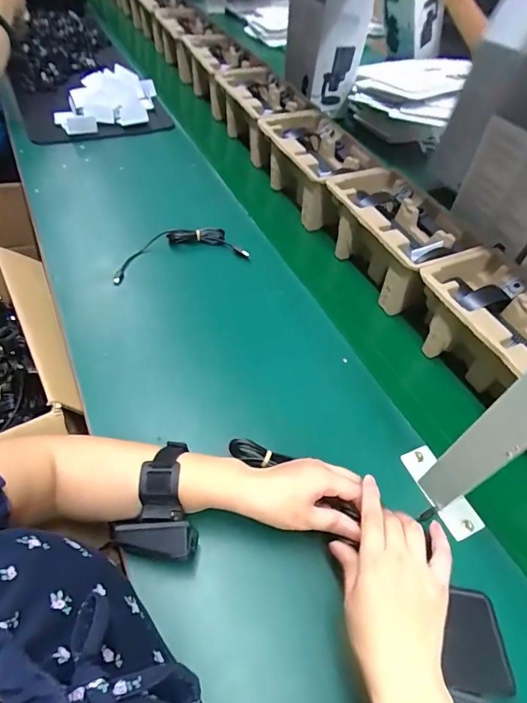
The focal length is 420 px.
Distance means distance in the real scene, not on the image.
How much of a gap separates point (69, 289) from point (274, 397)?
350mm

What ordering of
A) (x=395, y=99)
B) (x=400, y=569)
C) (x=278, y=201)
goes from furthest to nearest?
(x=395, y=99) > (x=278, y=201) > (x=400, y=569)

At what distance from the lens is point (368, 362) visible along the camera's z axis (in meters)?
0.681

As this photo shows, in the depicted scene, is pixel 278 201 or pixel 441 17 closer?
pixel 278 201

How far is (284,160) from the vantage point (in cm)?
73.4

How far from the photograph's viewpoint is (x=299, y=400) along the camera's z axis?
26.45 inches

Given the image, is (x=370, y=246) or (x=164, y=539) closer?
(x=164, y=539)

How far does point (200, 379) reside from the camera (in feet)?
2.129

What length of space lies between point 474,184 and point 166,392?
0.574 meters

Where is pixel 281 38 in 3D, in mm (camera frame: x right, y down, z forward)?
(59, -1014, 1344)

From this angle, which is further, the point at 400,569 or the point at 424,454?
the point at 424,454

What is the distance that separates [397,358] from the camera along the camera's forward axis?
650mm

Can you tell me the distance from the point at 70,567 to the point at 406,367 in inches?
20.67

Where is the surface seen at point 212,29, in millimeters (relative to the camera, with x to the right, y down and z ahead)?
(-129, -810, 1045)

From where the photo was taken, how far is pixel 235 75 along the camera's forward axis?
87.0cm

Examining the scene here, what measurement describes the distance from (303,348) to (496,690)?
1.425 feet

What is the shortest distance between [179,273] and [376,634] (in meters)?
0.529

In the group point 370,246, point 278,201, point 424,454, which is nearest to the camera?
point 424,454

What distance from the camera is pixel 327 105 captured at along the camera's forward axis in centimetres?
99.9

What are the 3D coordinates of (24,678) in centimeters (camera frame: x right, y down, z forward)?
(-10.3, 14.1, 18.0)

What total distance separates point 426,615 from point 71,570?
9.68 inches

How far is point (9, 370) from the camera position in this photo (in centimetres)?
61.9

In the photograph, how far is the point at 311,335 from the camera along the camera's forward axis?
0.640 meters
